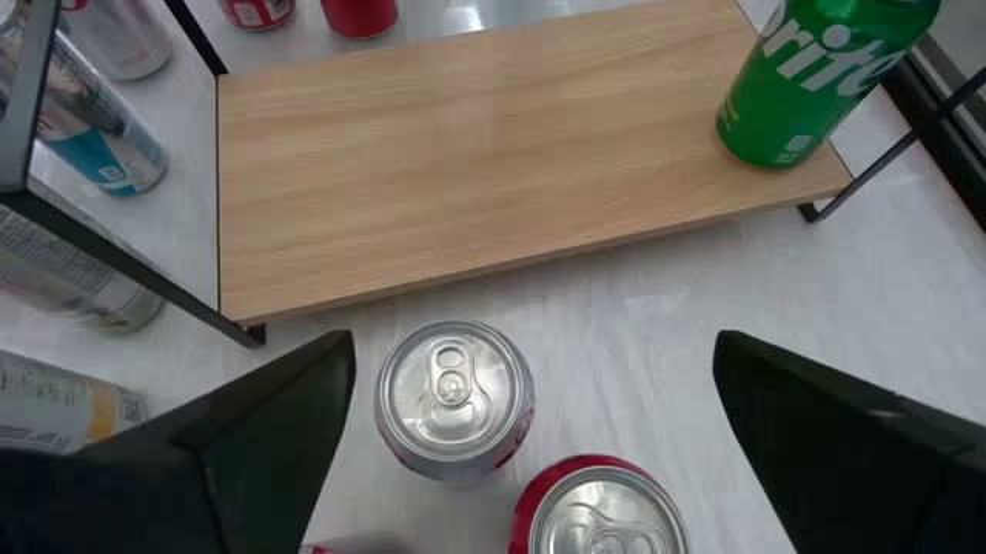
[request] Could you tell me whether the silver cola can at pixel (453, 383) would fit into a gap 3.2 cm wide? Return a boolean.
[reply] False
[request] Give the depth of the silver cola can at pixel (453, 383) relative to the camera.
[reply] 18.9 cm
